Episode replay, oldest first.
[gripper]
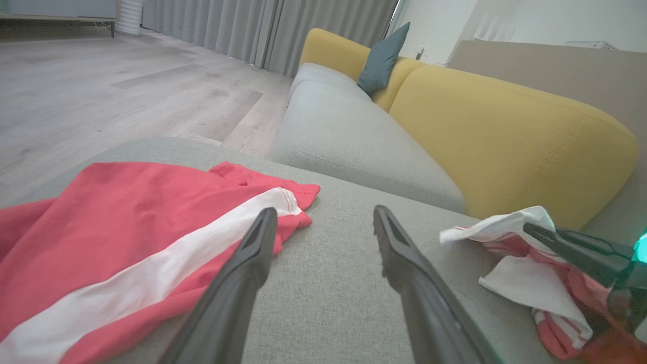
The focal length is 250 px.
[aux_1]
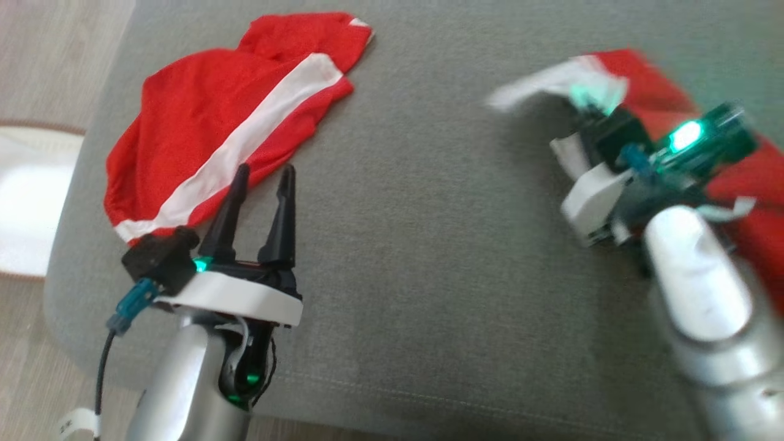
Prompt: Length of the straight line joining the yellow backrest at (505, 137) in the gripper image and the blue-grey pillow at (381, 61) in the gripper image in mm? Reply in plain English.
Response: Close to 1286 millimeters.

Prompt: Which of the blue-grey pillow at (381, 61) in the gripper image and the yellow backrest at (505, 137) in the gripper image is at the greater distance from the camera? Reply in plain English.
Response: The blue-grey pillow is deeper.

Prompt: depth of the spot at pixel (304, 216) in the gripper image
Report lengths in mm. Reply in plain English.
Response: Looks like 286 millimeters.

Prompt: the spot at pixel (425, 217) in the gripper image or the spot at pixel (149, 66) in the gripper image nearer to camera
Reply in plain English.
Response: It looks like the spot at pixel (425, 217) in the gripper image is nearer.

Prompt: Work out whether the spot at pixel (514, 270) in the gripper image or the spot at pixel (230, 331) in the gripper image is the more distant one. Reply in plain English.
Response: The spot at pixel (514, 270) in the gripper image is the farther one.

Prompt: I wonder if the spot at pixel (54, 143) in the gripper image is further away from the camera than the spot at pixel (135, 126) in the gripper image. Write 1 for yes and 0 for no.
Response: 0

